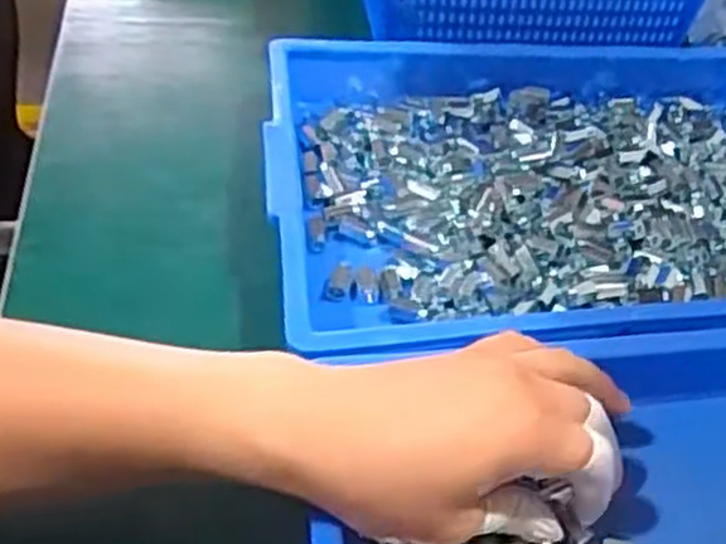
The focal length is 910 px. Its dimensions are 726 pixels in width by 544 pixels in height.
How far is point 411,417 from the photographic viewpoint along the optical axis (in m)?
0.343

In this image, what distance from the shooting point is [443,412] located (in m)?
0.344

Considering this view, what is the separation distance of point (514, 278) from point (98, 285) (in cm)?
22.9

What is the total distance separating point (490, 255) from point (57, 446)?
0.257 m

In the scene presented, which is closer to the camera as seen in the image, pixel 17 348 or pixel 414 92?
pixel 17 348

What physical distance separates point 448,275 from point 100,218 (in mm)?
208

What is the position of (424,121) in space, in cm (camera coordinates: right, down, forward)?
(4.4, -10.2, 63.9)

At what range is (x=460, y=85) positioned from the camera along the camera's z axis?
0.663m

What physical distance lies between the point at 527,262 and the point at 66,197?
0.910 ft

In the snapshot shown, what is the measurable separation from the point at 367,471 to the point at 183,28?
0.501 metres

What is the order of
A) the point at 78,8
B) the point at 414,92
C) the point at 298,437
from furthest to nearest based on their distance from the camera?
the point at 78,8
the point at 414,92
the point at 298,437

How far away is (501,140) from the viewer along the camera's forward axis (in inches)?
24.18

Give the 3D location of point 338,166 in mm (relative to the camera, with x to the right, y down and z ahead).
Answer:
(-12, -65, 597)

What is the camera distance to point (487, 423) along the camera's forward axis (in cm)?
34.3

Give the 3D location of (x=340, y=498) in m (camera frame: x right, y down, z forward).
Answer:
(-0.007, 0.084, 0.342)

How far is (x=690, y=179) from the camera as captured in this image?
587 millimetres

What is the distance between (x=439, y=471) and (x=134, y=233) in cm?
29.7

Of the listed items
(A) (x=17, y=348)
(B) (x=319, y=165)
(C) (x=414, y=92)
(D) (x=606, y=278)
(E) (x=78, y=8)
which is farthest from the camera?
(E) (x=78, y=8)

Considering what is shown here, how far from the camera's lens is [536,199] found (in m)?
0.554

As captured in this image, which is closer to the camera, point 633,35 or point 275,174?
point 275,174

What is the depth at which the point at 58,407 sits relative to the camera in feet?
1.146

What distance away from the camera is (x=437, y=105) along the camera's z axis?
0.651 m

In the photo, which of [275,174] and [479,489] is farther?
[275,174]
